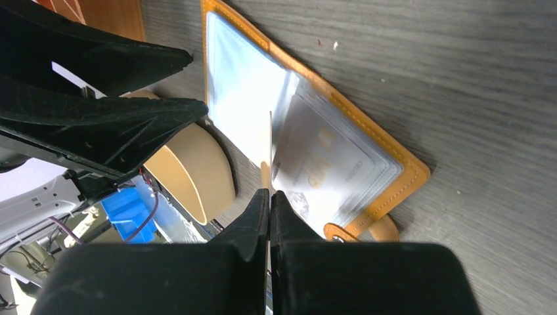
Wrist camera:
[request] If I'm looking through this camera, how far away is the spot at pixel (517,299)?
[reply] Roughly 12.1 centimeters.
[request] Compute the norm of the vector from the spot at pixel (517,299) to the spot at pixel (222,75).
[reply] Roughly 19.4 centimeters.
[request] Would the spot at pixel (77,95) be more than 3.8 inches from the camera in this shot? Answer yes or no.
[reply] Yes.
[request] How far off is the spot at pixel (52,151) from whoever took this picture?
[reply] Roughly 16.6 centimeters.
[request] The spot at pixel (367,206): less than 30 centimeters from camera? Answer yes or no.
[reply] Yes.
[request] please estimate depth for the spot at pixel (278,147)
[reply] Roughly 17.9 centimeters.
